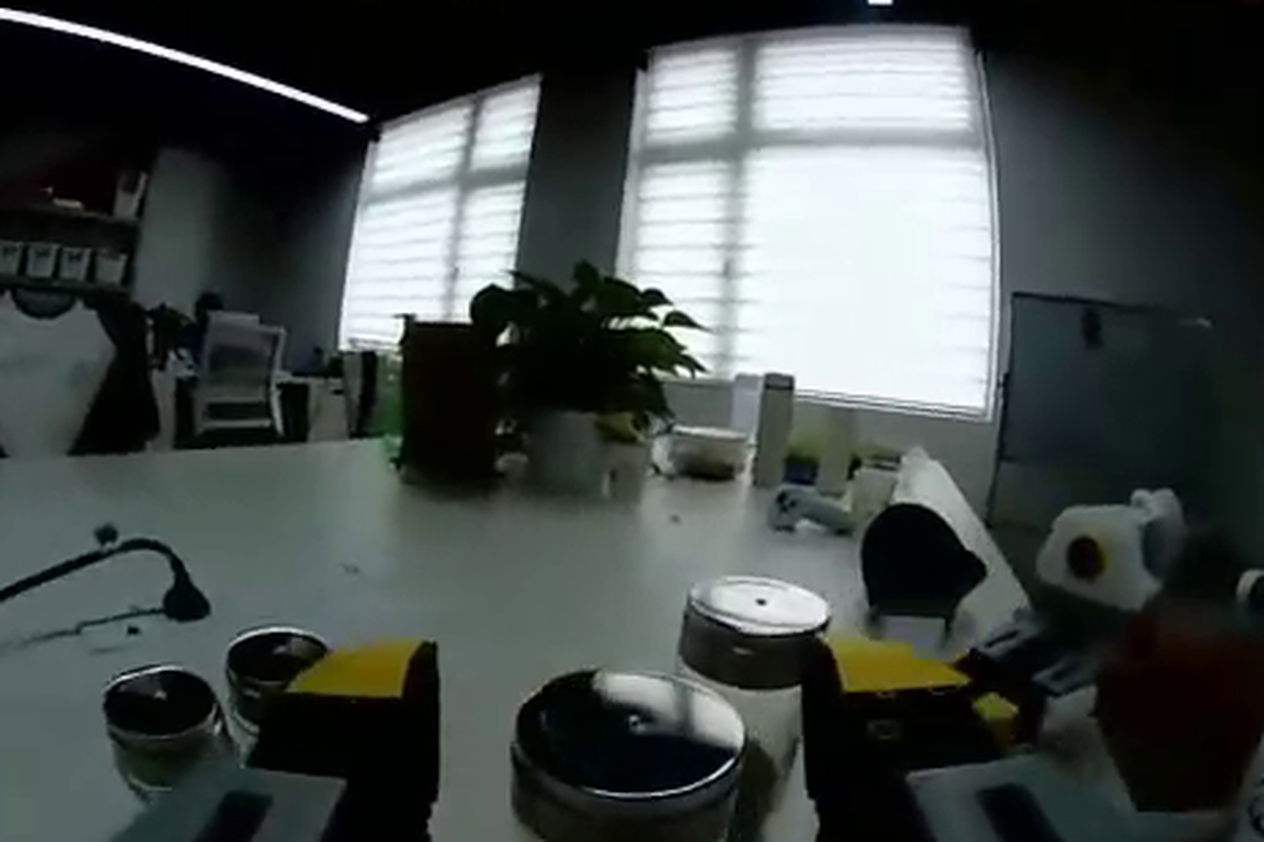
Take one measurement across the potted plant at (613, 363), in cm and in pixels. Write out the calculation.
Physical size: about 30.3 cm
Opposite edges: (502, 401), (680, 341)
Apparent size = sqrt((680 - 502)^2 + (401 - 341)^2) = 188 px
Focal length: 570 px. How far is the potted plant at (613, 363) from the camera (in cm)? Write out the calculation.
Depth = focal length * physical size / apparent size = 570 * 30.3 / 188 = 91.9 cm
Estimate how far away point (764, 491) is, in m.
1.07
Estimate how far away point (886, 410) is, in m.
2.16
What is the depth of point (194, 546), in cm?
42.2
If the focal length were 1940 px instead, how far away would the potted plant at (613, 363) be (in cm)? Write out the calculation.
Depth = focal length * physical size / apparent size = 1940 * 30.3 / 188 = 312.7 cm
